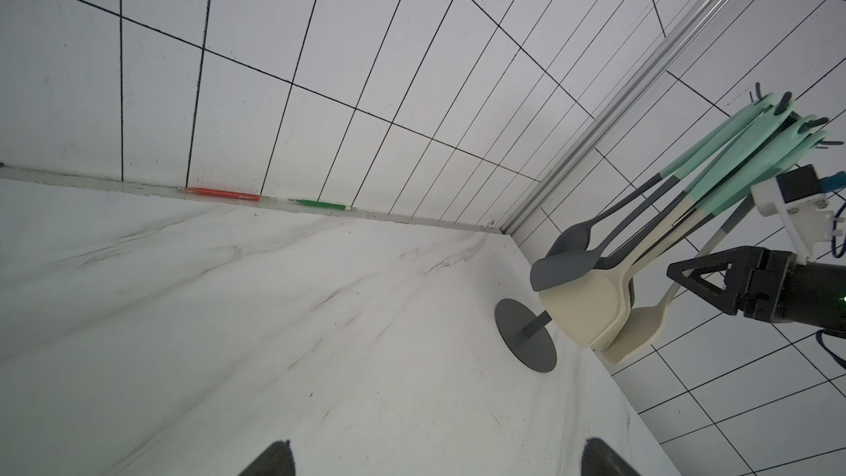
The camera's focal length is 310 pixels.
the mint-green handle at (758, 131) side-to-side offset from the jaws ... 33.3 centimetres right
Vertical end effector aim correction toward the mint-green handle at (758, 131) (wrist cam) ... up
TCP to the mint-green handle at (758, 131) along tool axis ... 28.3 centimetres
